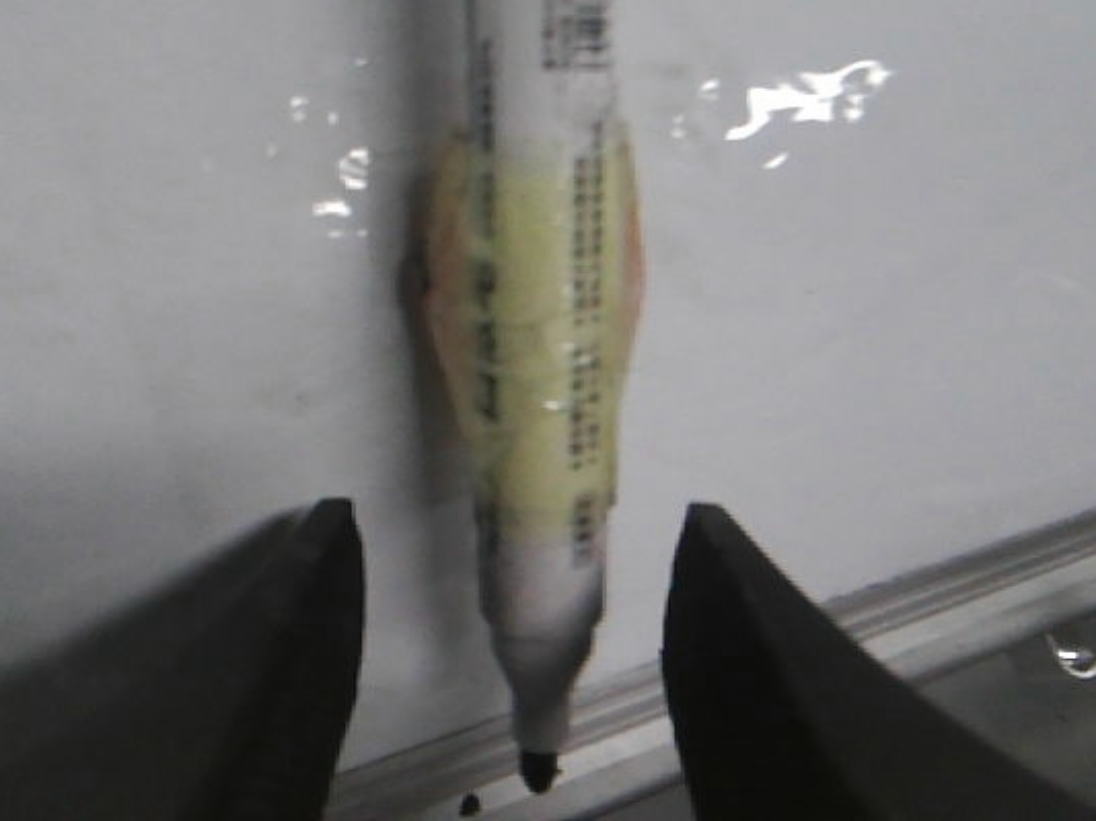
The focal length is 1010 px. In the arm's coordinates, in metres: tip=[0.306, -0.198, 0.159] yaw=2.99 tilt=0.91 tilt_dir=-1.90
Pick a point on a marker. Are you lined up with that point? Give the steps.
Marker: at (535, 369)
Where the gripper would land, going straight down: (487, 607)
Error right in the picture: about -0.001 m
Error up in the picture: about 0.024 m
Picture right, in the arm's axes = (cos(yaw), sin(yaw)) = (cos(2.99), sin(2.99)) = (-0.989, 0.151)
Picture up, in the arm's axes = (-sin(yaw), cos(yaw)) = (-0.151, -0.989)
Move = error right * picture right + error up * picture up = -0.001 * (-0.989, 0.151) + 0.024 * (-0.151, -0.989) = (-0.003, -0.024) m
Goal = tip + move = (0.306, -0.198) + (-0.003, -0.024) = (0.303, -0.222) m
Distance to move = sqrt((-0.003)^2 + (-0.024)^2) = 0.024 m
Lined up (within 0.02 m)? 0.024 >= 0.02, so no
